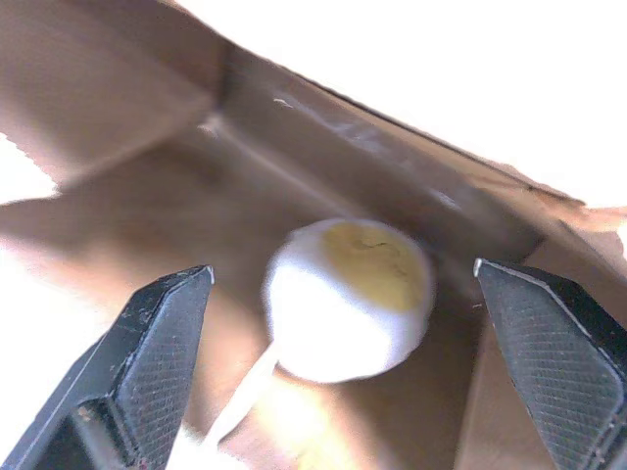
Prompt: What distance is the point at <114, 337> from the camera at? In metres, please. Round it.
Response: 0.07 metres.

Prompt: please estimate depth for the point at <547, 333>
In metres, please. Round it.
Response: 0.07 metres.

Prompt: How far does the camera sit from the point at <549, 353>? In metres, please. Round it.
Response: 0.07 metres.

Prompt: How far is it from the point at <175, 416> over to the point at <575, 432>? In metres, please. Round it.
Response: 0.07 metres.

